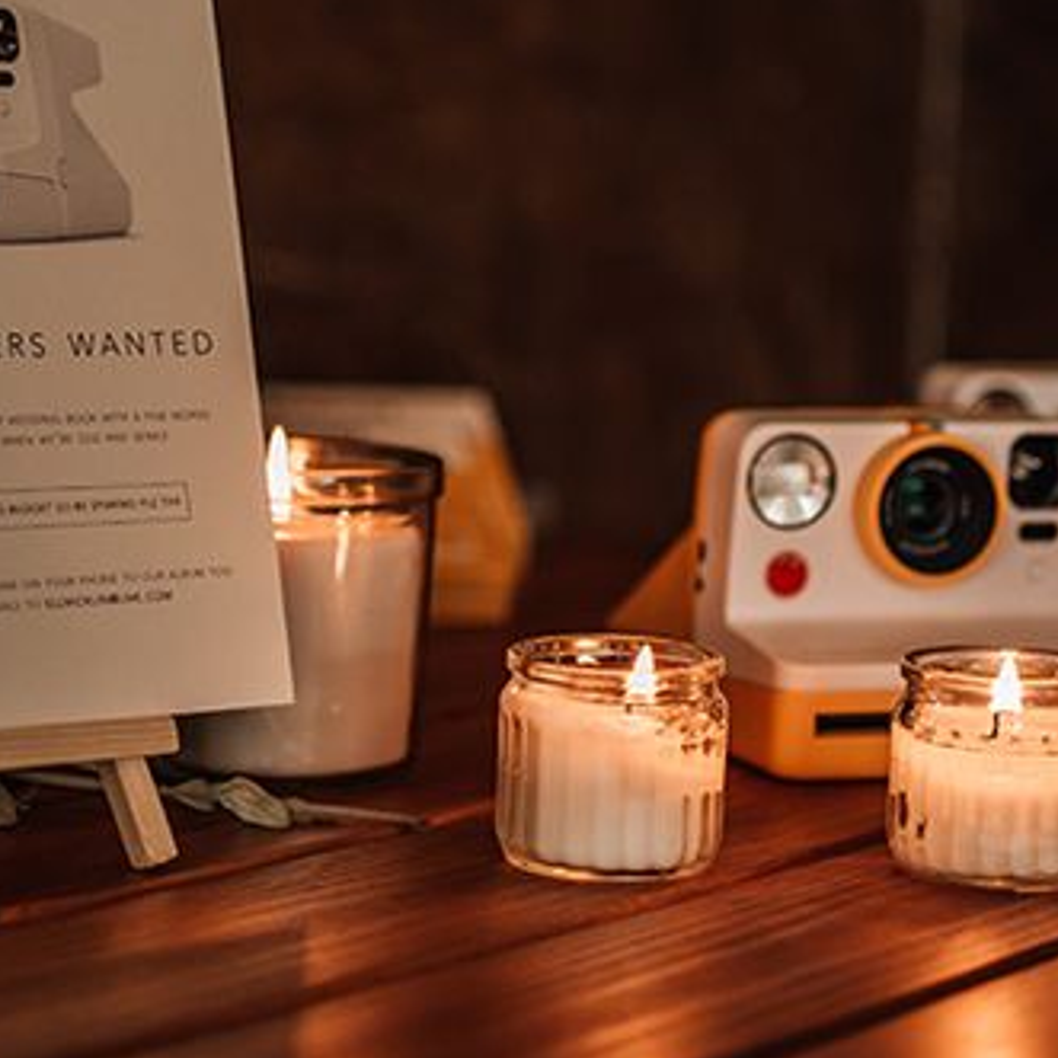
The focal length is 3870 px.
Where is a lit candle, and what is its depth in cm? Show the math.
Location: (337, 612)
Opposite edges: (302, 775), (372, 445)
Size in pixels = sqrt((372 - 302)^2 + (775 - 445)^2) = 337 px
True size ≈ 8.2 cm
Depth = focal length * true size / size in pixels = 3870 * 8.2 / 337 = 94.2 cm
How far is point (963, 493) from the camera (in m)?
1.020
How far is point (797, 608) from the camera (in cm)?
100.6
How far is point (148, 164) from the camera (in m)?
0.891
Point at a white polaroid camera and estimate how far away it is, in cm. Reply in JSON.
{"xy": [871, 564], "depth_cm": 101.0}
